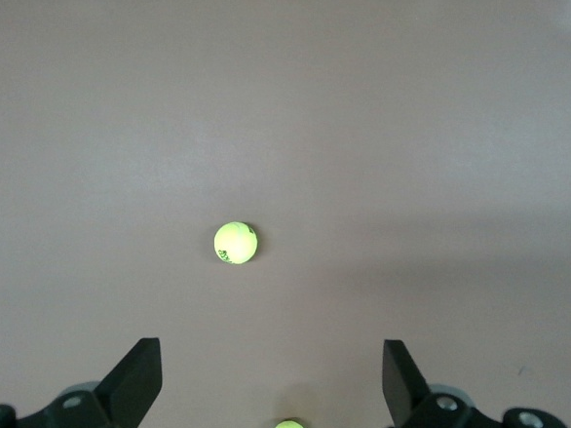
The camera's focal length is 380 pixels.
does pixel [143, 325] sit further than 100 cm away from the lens no
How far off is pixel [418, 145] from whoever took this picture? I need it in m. 0.627 m
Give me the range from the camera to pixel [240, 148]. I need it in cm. 63.9 cm
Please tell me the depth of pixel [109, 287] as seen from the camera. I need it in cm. 66.2 cm
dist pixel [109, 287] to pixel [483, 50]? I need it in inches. 29.5 in
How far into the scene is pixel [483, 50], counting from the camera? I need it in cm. 61.4 cm
